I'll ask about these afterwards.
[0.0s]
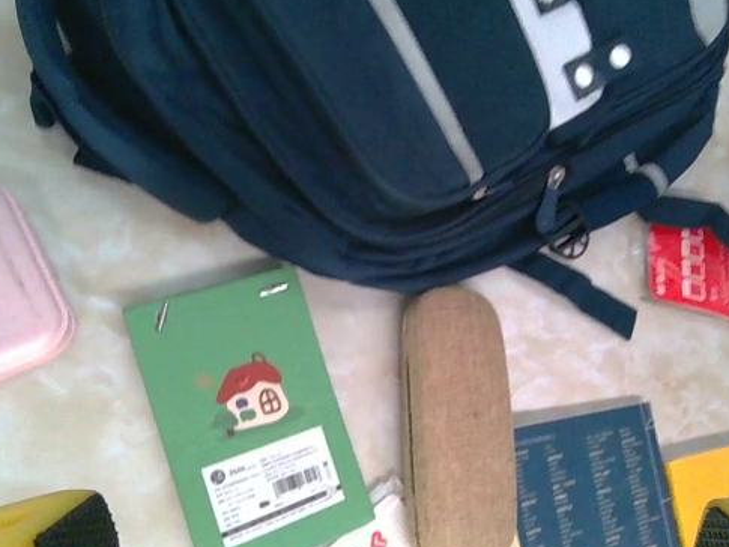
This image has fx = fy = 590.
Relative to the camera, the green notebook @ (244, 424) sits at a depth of 0.30 m.
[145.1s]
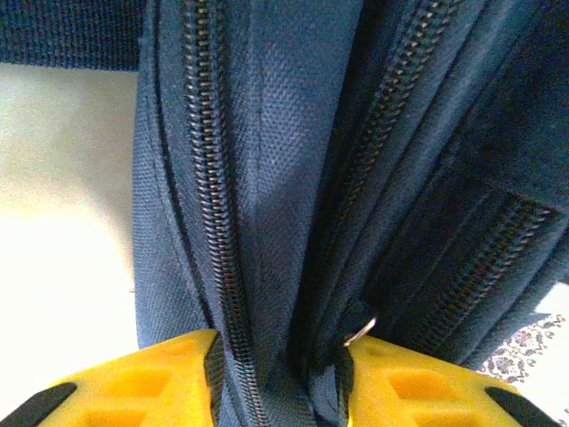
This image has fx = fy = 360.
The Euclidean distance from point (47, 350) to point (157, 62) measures 0.11 m.
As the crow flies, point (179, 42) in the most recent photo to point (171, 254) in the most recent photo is 0.05 m.
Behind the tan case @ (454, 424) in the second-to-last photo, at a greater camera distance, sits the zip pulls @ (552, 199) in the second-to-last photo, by 0.06 m.
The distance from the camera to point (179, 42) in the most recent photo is 0.06 m.
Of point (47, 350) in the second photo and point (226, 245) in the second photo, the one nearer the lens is point (226, 245) in the second photo.
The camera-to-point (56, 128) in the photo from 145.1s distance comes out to 0.09 m.
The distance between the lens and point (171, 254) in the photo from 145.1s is 0.09 m.
